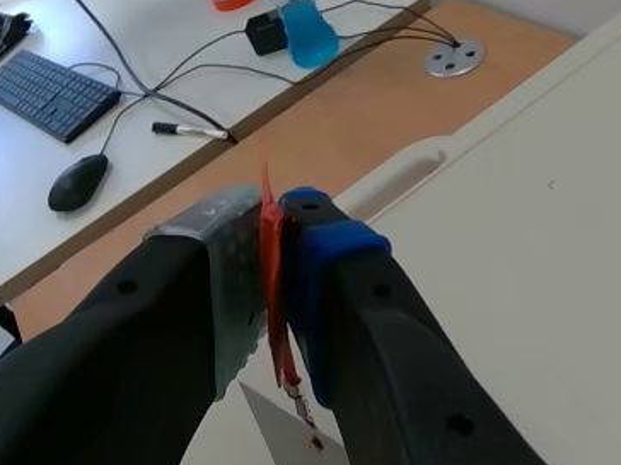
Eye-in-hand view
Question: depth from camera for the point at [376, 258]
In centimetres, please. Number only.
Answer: 10.2

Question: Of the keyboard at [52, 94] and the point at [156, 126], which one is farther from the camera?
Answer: keyboard at [52, 94]

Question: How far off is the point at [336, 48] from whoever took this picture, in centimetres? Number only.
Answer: 90.4

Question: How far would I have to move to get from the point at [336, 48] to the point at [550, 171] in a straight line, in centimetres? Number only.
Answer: 61.3

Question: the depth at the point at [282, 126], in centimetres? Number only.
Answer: 84.9

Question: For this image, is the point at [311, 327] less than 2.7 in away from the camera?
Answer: No

